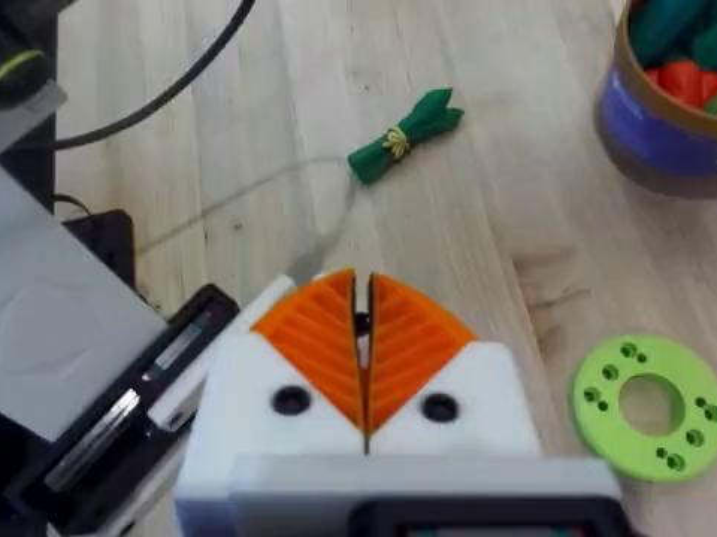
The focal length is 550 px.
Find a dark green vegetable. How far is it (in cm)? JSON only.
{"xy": [407, 133], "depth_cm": 42.1}
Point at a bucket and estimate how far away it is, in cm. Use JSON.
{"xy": [699, 117], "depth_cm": 31.3}
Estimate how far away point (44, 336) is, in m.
0.18
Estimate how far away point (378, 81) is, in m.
0.47
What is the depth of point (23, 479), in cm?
19.0
